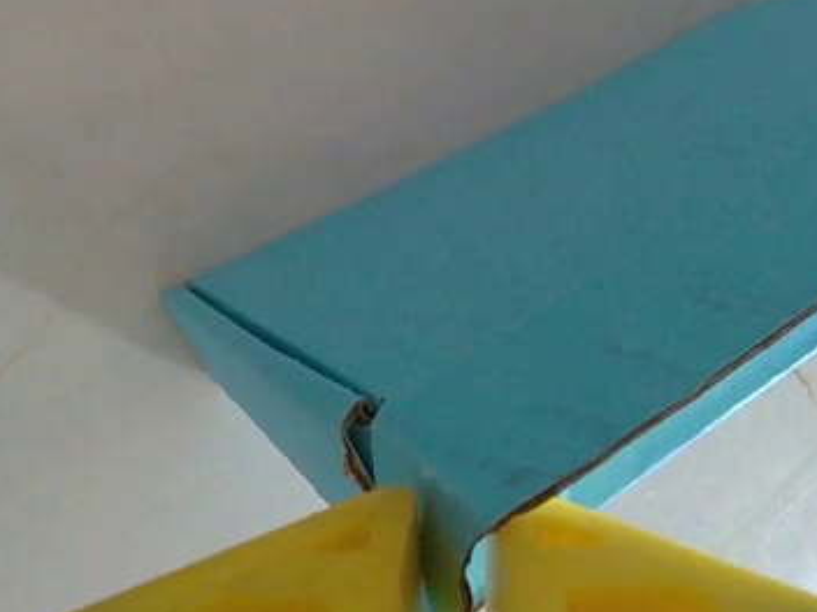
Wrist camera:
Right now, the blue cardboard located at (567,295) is 4.1 cm from the gripper tips.
